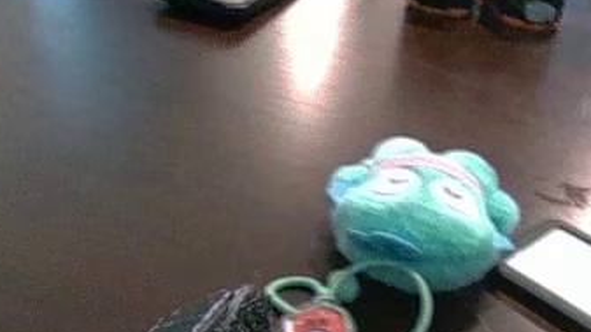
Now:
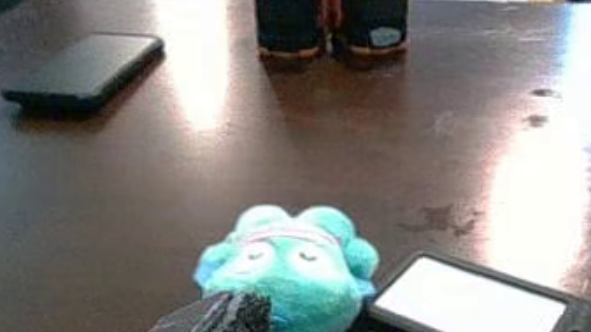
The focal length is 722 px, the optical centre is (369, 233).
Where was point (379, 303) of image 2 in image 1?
[511, 262]
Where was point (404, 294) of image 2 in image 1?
[535, 260]
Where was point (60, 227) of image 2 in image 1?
[189, 122]
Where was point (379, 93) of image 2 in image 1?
[525, 66]
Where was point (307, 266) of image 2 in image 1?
[452, 201]
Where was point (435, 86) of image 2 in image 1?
[584, 71]
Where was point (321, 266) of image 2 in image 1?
[466, 205]
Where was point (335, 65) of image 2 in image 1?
[482, 31]
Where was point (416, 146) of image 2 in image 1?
[559, 123]
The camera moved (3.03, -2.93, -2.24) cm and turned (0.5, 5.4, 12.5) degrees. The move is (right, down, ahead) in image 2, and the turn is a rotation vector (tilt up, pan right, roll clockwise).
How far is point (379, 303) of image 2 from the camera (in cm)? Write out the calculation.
Match in image 1: (511, 262)
Lens distortion: small
With the camera's turn undone = (511, 262) rotated by (-0.5, -5.4, -12.5) degrees = (445, 244)
Parallax in x = 445 - 379 = 66 px
Pixels from centre = 445 - 369 = 76 px
Depth = (focal length · move right - pixels from centre · move ahead) / parallax = (722 · 3.03 - 76 · (-2.24)) / 66 = (2187.66 - (-170.24)) / 66 = 2357.9 / 66 = 35.7 cm
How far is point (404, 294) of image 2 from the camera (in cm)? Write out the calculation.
Match in image 1: (535, 260)
Lens distortion: small
With the camera's turn undone = (535, 260) rotated by (-0.5, -5.4, -12.5) degrees = (468, 237)
Parallax in x = 468 - 404 = 64 px
Pixels from centre = 468 - 369 = 99 px
Depth = (focal length · move right - pixels from centre · move ahead) / parallax = (722 · 3.03 - 99 · (-2.24)) / 64 = (2187.66 - (-221.76)) / 64 = 2409.42 / 64 = 37.6 cm
